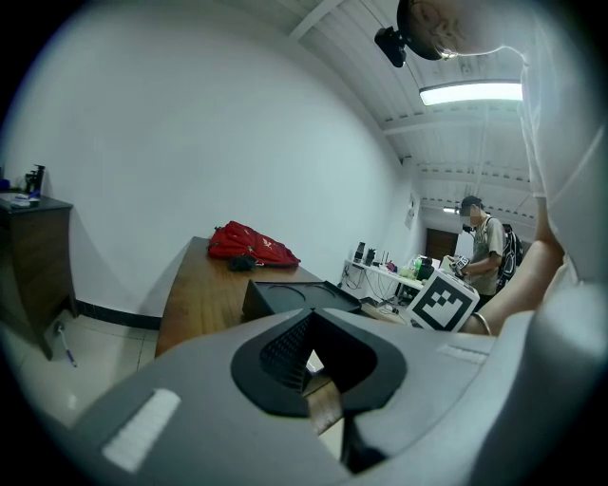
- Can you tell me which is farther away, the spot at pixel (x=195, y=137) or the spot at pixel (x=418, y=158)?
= spot at pixel (x=418, y=158)
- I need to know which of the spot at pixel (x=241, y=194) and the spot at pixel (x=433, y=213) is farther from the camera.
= spot at pixel (x=433, y=213)
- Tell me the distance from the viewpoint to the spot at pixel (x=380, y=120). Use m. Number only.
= 1.6
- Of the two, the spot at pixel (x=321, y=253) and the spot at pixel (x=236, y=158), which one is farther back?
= spot at pixel (x=321, y=253)
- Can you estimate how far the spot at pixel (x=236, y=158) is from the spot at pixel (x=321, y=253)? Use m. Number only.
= 1.1
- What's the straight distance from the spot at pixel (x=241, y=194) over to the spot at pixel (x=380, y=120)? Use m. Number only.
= 2.3
